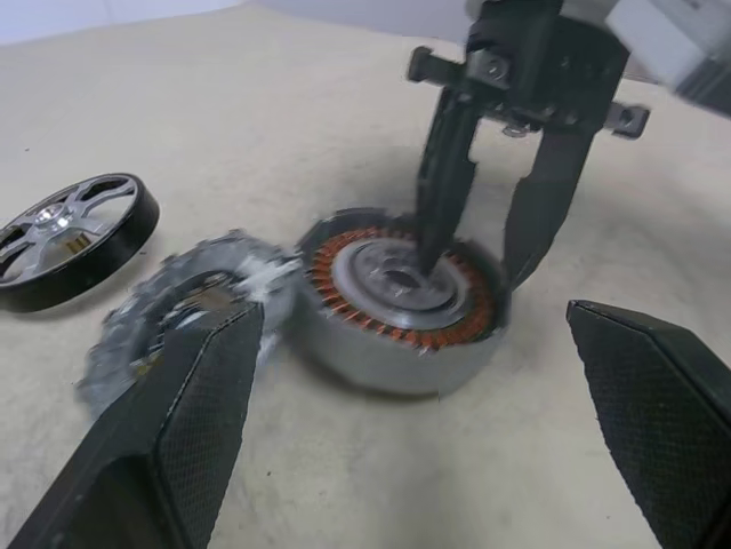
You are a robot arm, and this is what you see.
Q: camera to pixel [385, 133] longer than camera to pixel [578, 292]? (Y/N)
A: Y
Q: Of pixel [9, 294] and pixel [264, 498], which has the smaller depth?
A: pixel [264, 498]
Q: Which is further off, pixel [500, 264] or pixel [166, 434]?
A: pixel [500, 264]
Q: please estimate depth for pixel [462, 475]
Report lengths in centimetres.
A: 14 centimetres
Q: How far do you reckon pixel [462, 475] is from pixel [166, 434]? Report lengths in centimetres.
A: 11 centimetres
